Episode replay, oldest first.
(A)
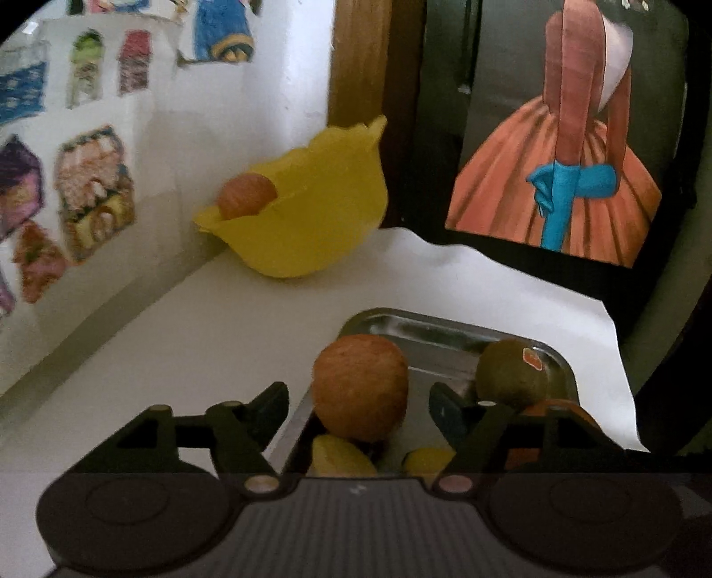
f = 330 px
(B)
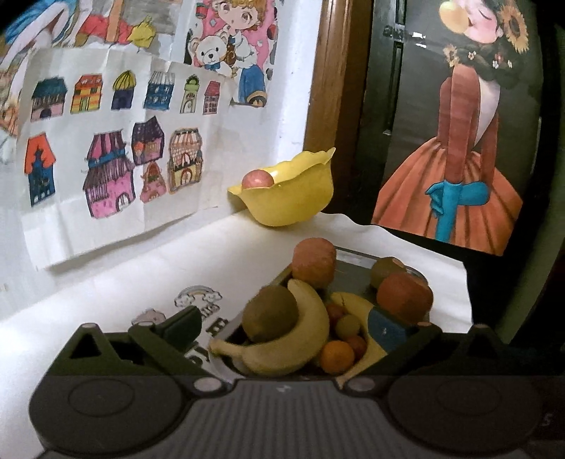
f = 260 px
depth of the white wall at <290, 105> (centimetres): 59.2
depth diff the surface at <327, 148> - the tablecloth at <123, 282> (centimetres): 30.2
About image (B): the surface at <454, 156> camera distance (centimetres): 68.9
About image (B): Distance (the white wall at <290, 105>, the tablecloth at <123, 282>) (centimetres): 54.6
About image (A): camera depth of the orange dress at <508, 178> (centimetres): 61.1
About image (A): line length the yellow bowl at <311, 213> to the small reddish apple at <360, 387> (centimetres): 15.2
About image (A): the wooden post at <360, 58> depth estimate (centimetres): 34.7
